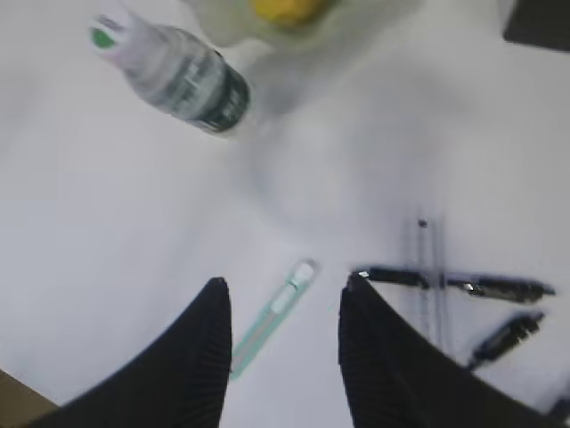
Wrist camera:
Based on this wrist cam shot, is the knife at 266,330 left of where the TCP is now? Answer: yes
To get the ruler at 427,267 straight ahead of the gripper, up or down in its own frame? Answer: down
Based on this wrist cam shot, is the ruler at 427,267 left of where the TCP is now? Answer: no
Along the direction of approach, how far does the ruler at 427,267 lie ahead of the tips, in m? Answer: 0.193 metres
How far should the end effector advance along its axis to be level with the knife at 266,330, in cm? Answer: 20.4 centimetres
